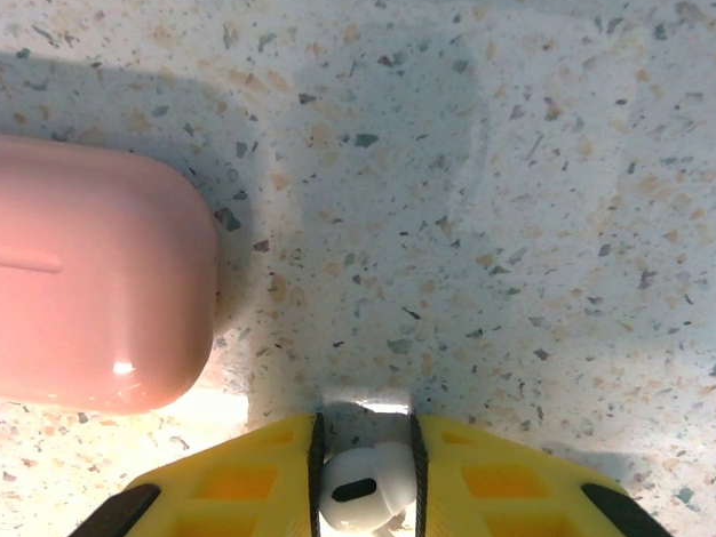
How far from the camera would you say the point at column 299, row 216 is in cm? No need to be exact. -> 8
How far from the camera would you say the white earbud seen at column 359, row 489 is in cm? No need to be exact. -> 8
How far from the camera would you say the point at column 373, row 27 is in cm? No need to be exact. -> 7
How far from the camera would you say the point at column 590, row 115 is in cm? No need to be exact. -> 7
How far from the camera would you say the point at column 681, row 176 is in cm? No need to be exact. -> 7
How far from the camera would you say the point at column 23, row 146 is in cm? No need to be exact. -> 6
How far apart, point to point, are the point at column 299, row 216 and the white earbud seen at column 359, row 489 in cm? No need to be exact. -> 5
